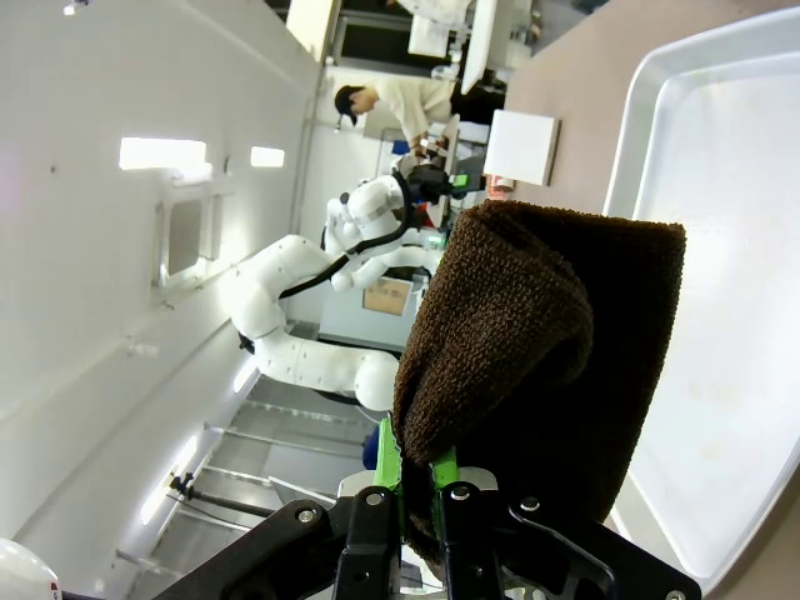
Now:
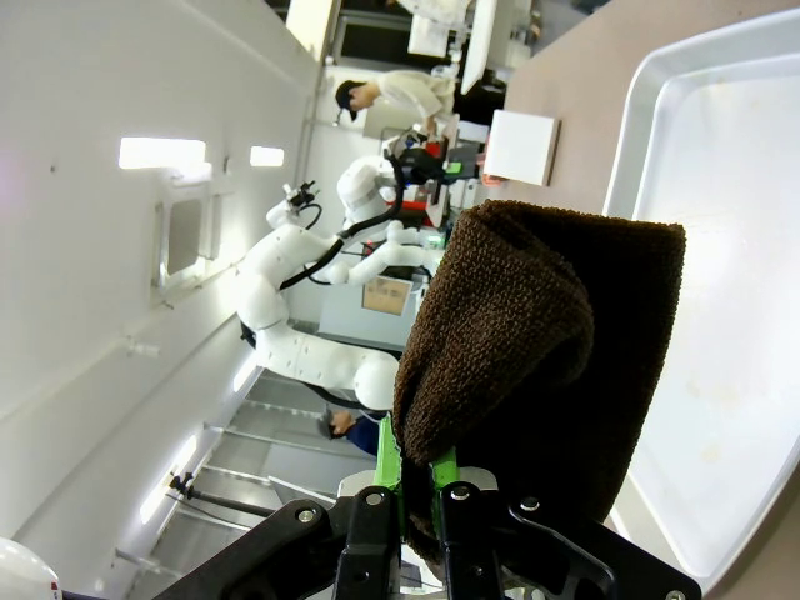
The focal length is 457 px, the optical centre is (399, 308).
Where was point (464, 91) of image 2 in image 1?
[464, 92]
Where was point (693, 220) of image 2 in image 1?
[693, 220]
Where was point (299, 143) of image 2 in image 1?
[299, 143]
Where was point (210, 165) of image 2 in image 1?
[210, 166]
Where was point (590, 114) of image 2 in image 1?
[590, 113]
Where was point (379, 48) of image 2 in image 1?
[379, 48]
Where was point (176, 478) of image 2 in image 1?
[177, 478]
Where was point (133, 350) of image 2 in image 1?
[133, 350]
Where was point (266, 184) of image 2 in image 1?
[267, 184]
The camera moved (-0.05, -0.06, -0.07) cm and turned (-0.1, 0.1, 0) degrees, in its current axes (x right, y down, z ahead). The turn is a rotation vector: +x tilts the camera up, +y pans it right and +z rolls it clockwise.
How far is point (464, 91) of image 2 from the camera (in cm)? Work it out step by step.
Match in image 1: (464, 92)
Lens distortion: too large to triangulate
Depth by eye ≈ 199.4 cm
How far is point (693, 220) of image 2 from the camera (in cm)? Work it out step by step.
Match in image 1: (693, 220)
Lens distortion: too large to triangulate
Depth by eye ≈ 29.3 cm
